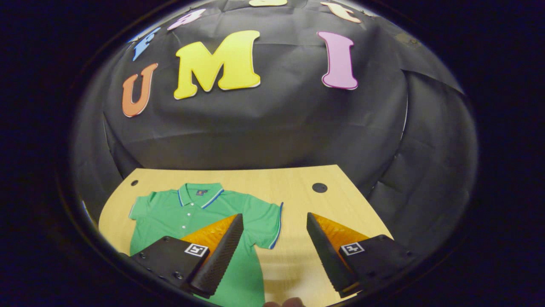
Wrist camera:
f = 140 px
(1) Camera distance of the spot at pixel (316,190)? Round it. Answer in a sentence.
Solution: The spot at pixel (316,190) lies at roughly 0.42 m from the camera.
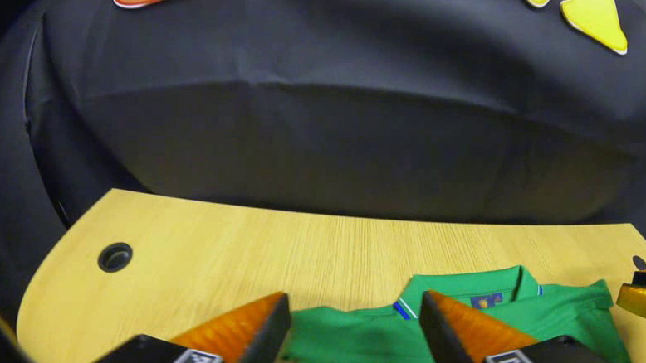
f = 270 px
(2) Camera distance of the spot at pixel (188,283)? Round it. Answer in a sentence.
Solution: The spot at pixel (188,283) lies at roughly 0.22 m from the camera.
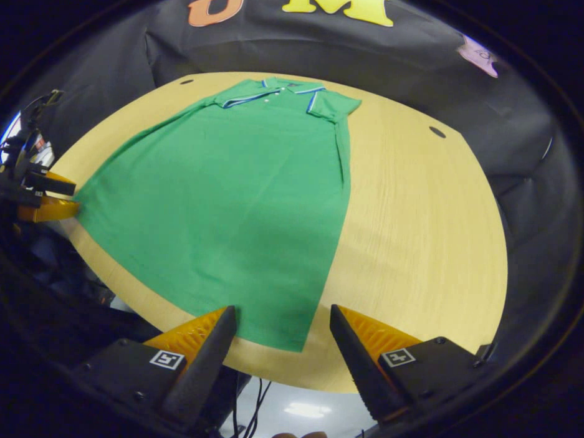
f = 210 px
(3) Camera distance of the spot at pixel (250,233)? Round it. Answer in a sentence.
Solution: The spot at pixel (250,233) lies at roughly 0.18 m from the camera.
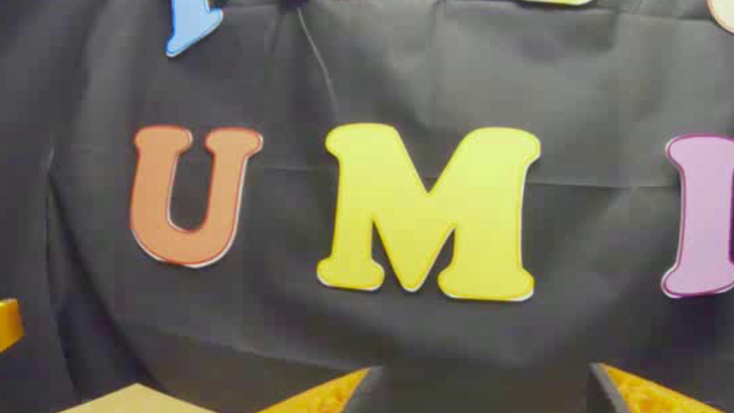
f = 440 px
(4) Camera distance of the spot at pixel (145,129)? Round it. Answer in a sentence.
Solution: The spot at pixel (145,129) lies at roughly 0.79 m from the camera.
